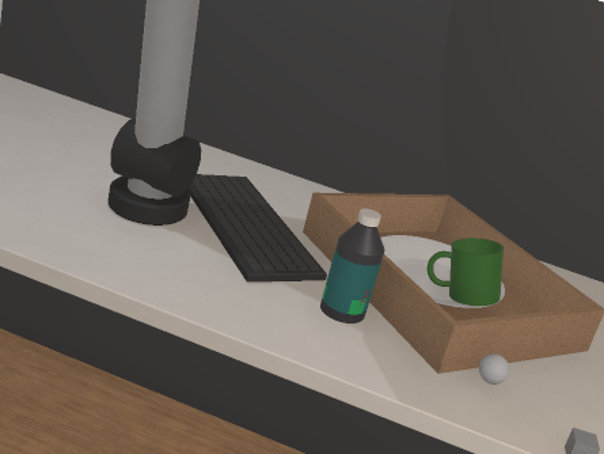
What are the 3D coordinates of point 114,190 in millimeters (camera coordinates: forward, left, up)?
(1213, 291, 56)

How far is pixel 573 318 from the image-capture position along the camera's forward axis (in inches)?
43.24

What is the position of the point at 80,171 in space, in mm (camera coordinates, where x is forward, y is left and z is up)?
(1331, 376, 94)

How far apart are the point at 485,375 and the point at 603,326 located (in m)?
0.359

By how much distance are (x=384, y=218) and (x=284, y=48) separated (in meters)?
0.425

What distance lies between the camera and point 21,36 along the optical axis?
5.679 feet

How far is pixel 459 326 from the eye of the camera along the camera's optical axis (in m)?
0.984

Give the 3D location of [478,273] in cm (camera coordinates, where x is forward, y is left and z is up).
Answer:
(114.4, -26.6, -7.1)

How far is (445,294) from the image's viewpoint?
3.966 ft

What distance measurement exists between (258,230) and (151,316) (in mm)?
286

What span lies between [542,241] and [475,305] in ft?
1.336

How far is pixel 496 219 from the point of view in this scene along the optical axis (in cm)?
151.2

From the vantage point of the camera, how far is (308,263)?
1.180 meters

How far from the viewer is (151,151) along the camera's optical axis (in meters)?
1.175

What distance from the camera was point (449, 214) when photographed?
4.648 ft

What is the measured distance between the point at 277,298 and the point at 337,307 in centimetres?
8.8

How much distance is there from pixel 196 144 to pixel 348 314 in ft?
1.220

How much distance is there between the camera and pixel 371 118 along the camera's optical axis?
152.9cm
